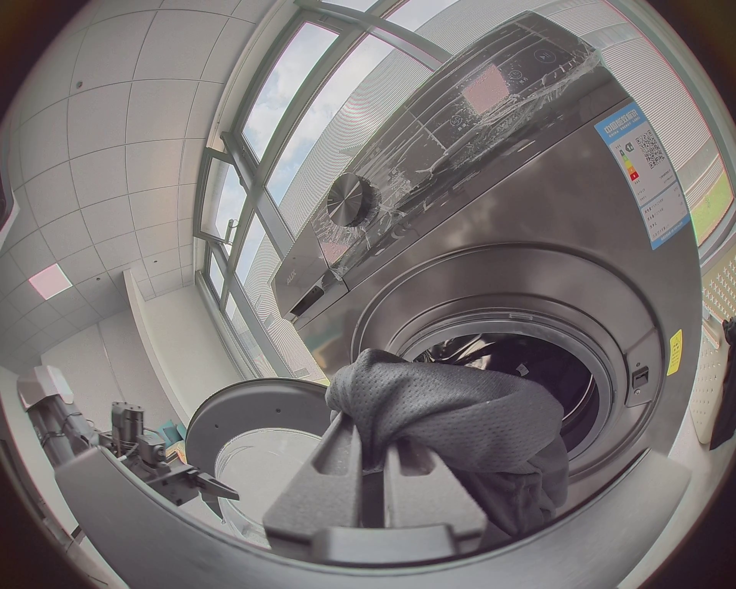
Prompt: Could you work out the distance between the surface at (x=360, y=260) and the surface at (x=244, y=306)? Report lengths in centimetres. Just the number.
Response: 265.5

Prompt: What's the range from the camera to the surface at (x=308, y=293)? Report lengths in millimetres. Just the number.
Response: 307

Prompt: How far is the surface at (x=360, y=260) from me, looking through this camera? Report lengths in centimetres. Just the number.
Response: 23.1

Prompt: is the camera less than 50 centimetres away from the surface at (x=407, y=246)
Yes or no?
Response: yes

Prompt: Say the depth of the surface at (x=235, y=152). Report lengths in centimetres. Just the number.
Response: 142.4

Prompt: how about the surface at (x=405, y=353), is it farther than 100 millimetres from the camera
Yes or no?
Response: yes

